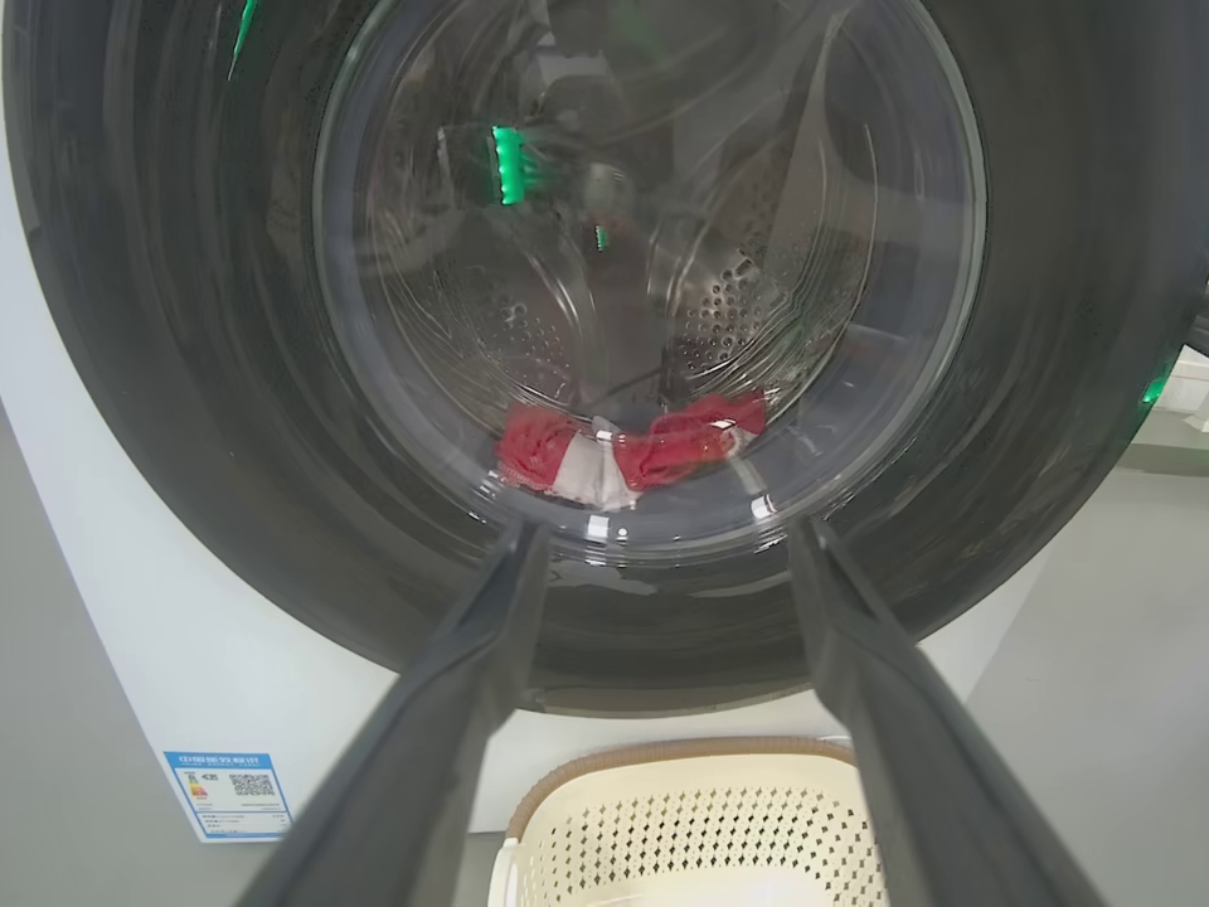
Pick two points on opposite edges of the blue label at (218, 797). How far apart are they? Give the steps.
Physical size: about 7.6 cm
Edge pixels: (181, 797), (286, 797)
Size in pixels = 286 - 181 = 105 px
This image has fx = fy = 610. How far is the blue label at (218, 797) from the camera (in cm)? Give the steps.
Depth = focal length * physical size / size in pixels = 610 * 7.6 / 105 = 44.2 cm
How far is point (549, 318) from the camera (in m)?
0.38
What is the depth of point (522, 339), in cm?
37.6
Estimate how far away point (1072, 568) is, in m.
1.06
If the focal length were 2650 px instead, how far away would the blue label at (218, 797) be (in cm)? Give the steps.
Depth = focal length * physical size / size in pixels = 2650 * 7.6 / 105 = 191.8 cm
